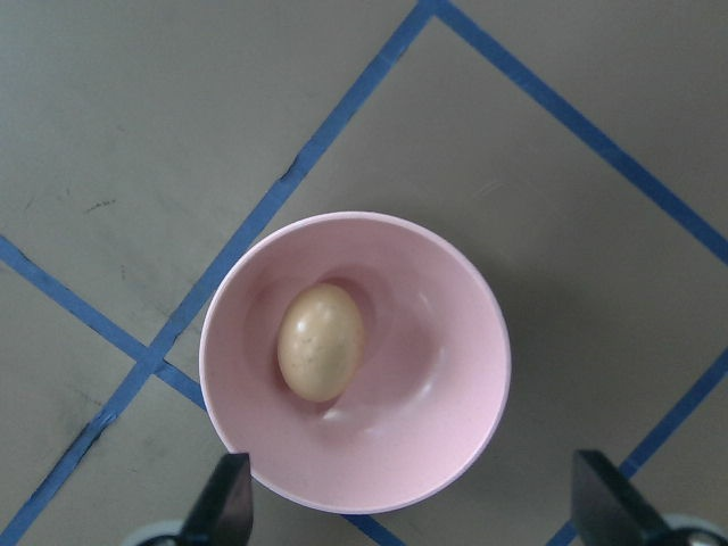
Question: What left-right and up-down translation of the end effector aligns it with the egg, leaving depth alone?
Answer: 1.3in to the left and 0.9in up

Question: What advance is still needed to bring the fingertips level with the pink bowl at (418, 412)?
Answer: 4.1in

Question: What advance is still needed to bring the fingertips level with the egg?
Answer: 3.9in

Question: left or right for the pink bowl
Answer: right

